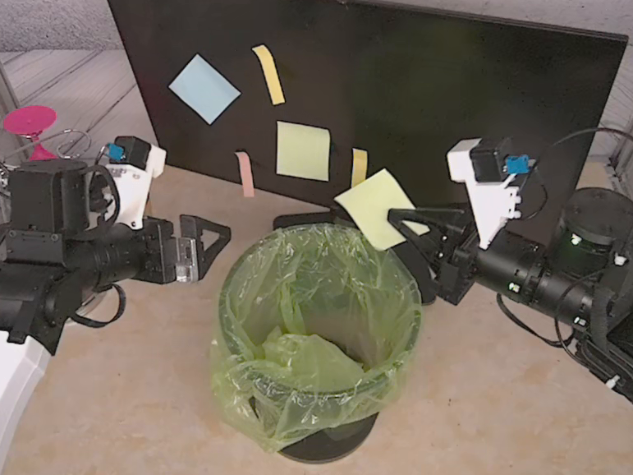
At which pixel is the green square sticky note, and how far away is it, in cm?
(303, 150), 82.9 cm
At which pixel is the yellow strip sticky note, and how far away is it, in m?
(276, 90), 0.772 m
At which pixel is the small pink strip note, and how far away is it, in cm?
(247, 178), 93.2 cm
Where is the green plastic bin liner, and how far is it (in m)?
(318, 321), 0.883 m
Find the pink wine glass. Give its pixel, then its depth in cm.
(32, 119), 91.0 cm
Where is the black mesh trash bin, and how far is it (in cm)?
(316, 322), 88.4 cm
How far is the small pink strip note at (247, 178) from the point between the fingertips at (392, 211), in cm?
35.4
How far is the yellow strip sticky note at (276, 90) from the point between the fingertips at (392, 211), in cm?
24.2
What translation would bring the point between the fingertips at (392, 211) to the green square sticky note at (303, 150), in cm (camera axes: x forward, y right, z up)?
20.4, -8.7, 8.0
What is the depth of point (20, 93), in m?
1.14
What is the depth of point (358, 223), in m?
0.66
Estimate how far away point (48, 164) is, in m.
0.56
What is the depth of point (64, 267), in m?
0.53
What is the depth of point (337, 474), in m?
0.84
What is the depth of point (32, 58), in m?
1.09
